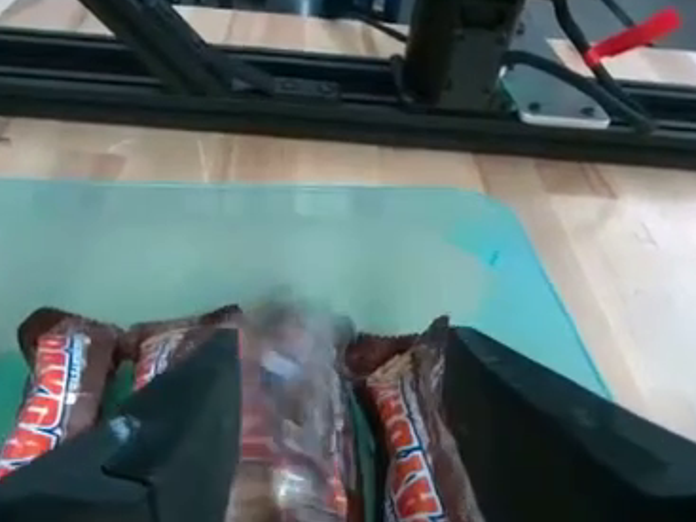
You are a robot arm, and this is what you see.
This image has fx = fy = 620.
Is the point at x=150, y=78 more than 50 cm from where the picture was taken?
no
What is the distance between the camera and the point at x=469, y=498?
~15.9 cm
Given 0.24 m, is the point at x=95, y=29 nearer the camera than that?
no
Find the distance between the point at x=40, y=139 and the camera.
~31.1 cm
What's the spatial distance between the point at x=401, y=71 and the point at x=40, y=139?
~20.0 cm
